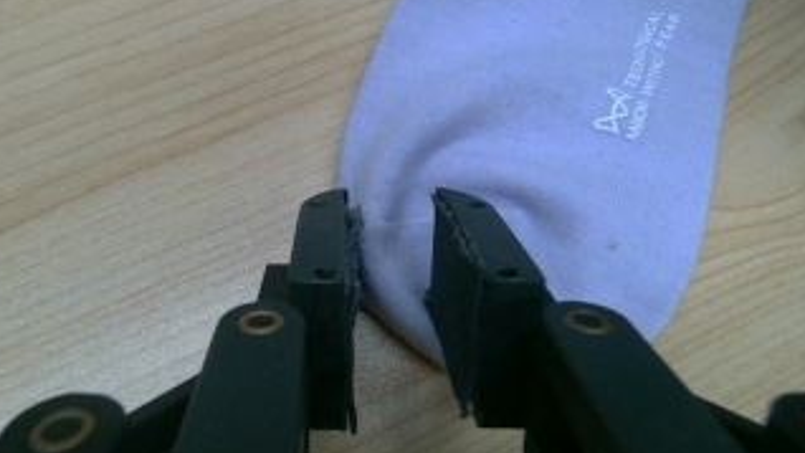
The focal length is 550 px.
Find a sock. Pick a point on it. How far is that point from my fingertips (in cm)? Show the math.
Where the fingertips would meet: at (358, 181), depth ~ 10.8 cm
Sock: at (540, 102), depth ~ 11.5 cm
Forward = object depth - fingertip depth = 11.5 - 10.8 = 0.7 cm
Right of the fingertips ~ 3.9 cm
Down from the fingertips ~ -1.7 cm
Straight-line distance = sqrt(forward**2 + right**2 + down**2) = sqrt(0.7**2 + 3.9**2 + (-1.7)**2) = 4.3 cm
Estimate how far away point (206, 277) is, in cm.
11.5
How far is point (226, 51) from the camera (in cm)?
13.6
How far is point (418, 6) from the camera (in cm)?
13.2
